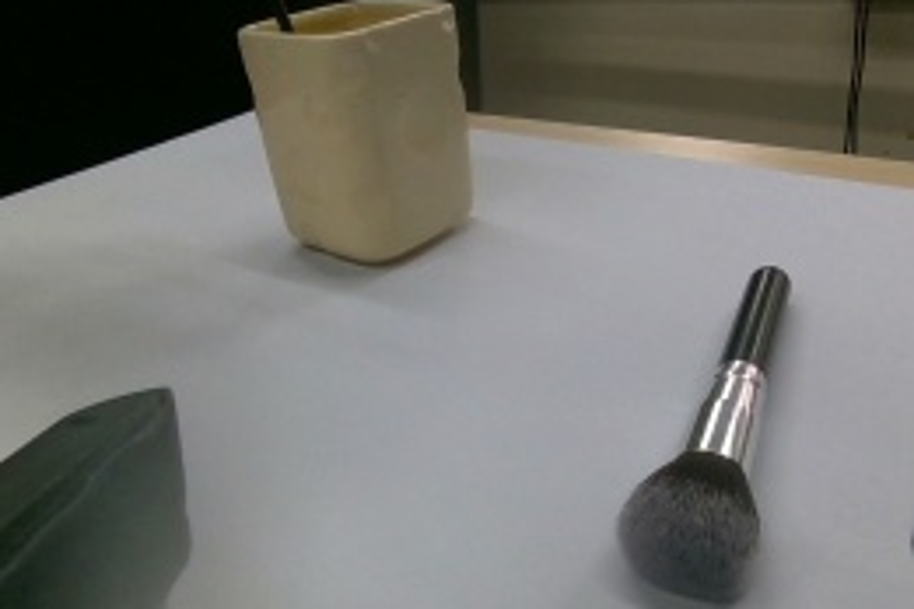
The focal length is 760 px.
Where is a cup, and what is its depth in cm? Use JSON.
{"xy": [355, 89], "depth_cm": 32.3}
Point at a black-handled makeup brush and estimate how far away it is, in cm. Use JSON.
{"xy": [688, 523], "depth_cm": 18.2}
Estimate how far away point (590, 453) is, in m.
0.24
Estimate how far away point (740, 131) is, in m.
1.48
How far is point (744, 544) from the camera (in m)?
0.18
